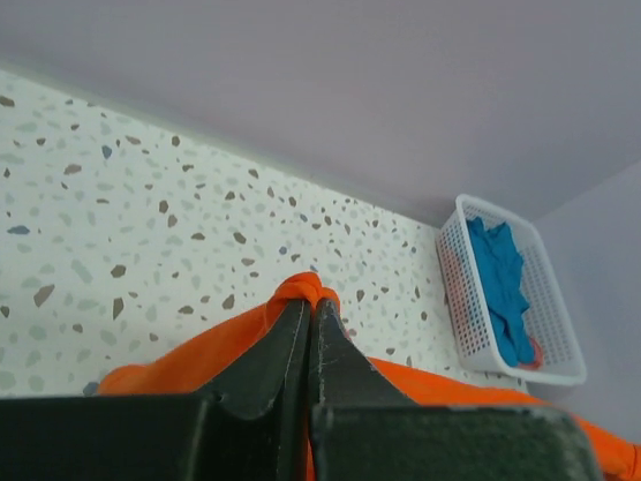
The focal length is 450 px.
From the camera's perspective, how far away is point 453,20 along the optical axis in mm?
558

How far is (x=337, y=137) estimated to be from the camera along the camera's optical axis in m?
0.739

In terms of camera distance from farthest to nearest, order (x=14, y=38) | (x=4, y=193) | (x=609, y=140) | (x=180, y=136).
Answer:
(x=609, y=140) → (x=180, y=136) → (x=14, y=38) → (x=4, y=193)

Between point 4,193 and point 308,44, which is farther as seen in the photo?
point 308,44

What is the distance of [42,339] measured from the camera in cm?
46.6

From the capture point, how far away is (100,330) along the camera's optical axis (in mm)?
499

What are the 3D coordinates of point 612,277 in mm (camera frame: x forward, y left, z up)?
(825, -554, -70)

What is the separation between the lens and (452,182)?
33.61 inches

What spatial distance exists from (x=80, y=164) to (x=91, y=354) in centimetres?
24.3

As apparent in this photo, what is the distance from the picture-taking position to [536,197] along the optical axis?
35.71 inches

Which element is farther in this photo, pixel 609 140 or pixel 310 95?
pixel 609 140

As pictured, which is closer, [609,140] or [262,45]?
[262,45]

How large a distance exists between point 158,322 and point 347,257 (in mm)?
330

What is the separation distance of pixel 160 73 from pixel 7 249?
295mm

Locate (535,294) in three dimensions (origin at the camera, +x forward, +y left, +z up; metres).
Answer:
(0.915, -0.447, -0.113)

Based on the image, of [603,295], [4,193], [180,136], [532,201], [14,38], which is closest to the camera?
[4,193]

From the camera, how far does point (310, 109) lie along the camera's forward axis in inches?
26.88

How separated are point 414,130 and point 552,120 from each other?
22.9 centimetres

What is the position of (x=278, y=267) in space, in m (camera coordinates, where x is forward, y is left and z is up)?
(0.670, 0.062, -0.039)

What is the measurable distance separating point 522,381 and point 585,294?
0.688 feet

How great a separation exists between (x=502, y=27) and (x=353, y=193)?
0.376 metres

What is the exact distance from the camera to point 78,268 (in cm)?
51.7

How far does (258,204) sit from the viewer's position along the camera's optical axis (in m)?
0.705
